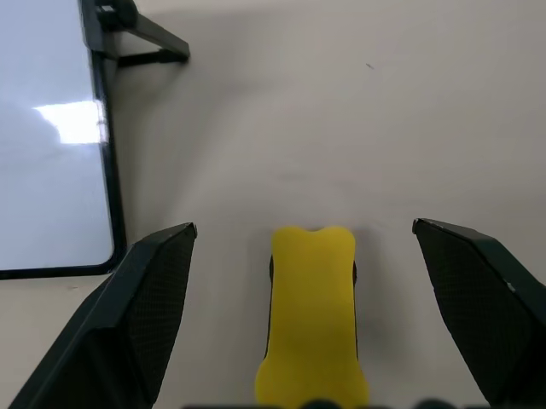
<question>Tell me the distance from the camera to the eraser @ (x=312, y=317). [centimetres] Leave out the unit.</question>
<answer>11.3</answer>
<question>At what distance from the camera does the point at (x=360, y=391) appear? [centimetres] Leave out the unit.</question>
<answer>10.3</answer>
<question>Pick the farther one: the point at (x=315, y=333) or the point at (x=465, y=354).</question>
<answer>point at (x=315, y=333)</answer>
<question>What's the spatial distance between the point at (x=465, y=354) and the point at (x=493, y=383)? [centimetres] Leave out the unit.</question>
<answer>0.9</answer>
